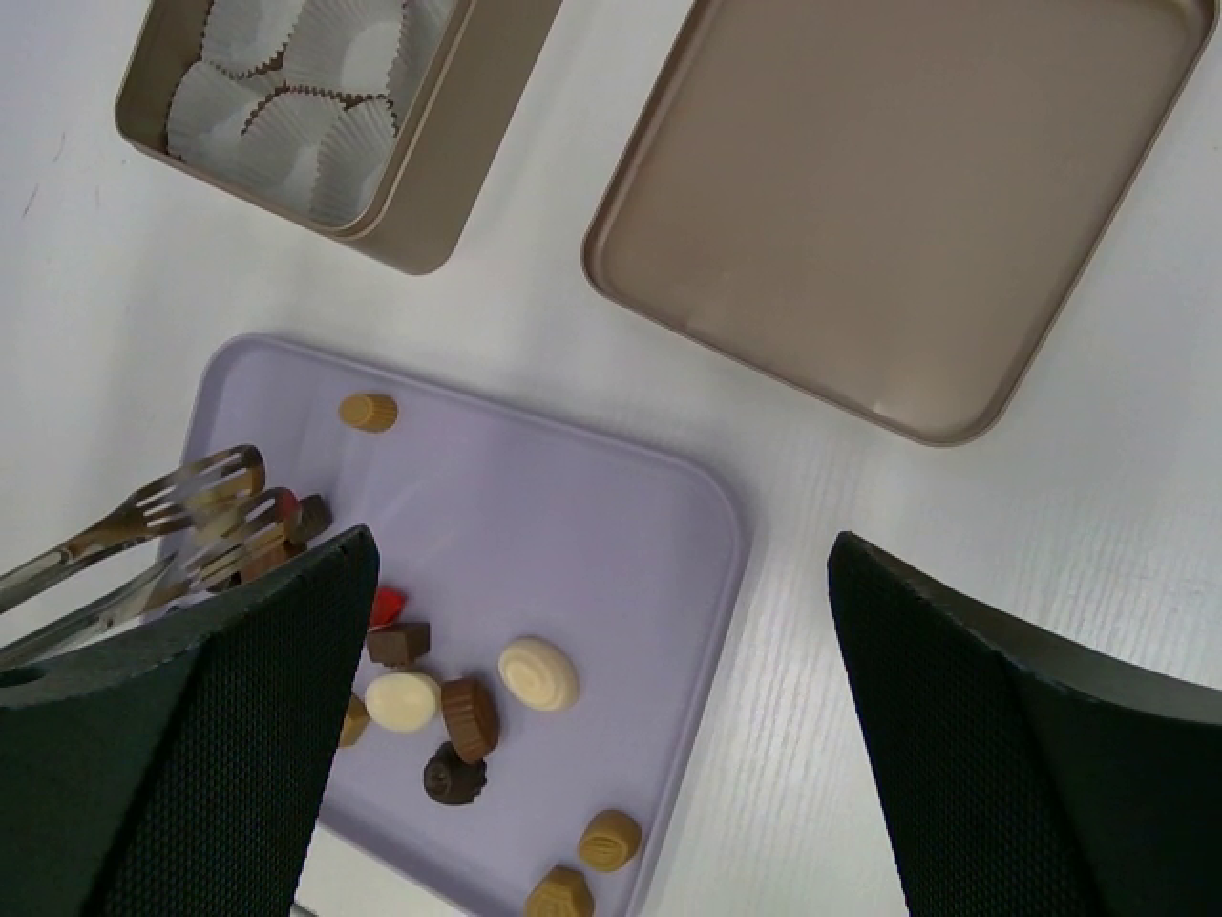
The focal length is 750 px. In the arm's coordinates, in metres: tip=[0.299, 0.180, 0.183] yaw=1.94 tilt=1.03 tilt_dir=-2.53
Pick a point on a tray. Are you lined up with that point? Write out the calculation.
Tray: at (863, 195)
Going straight down, the gripper lands at: (760, 544)
Error right in the image ≈ 0.046 m
Error up in the image ≈ 0.140 m
Image right, in the arm's axes = (cos(yaw), sin(yaw)) = (cos(1.94), sin(1.94)) = (-0.361, 0.933)
Image up, in the arm's axes = (-sin(yaw), cos(yaw)) = (-0.933, -0.361)
Move = error right · image right + error up · image up = 0.046 · (-0.361, 0.933) + 0.140 · (-0.933, -0.361) = (-0.147, -0.008) m
Goal = tip + move = (0.299, 0.180) + (-0.147, -0.008) = (0.152, 0.172) m
Length of the move = √((-0.147)² + (-0.008)²) = 0.147 m
Lined up (within 0.02 m)? 0.147 ≥ 0.02, so no
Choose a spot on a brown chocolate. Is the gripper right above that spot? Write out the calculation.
Brown chocolate: at (468, 707)
Going straight down, the gripper lands at: (760, 544)
Error right in the image ≈ -0.123 m
Error up in the image ≈ -0.070 m
Image right, in the arm's axes = (cos(yaw), sin(yaw)) = (cos(1.94), sin(1.94)) = (-0.361, 0.933)
Image up, in the arm's axes = (-sin(yaw), cos(yaw)) = (-0.933, -0.361)
Move = error right · image right + error up · image up = -0.123 · (-0.361, 0.933) + (-0.070) · (-0.933, -0.361) = (0.110, -0.089) m
Goal = tip + move = (0.299, 0.180) + (0.110, -0.089) = (0.409, 0.091) m
Length of the move = √(0.110² + (-0.089)²) = 0.141 m
Lined up (within 0.02 m)? 0.141 ≥ 0.02, so no
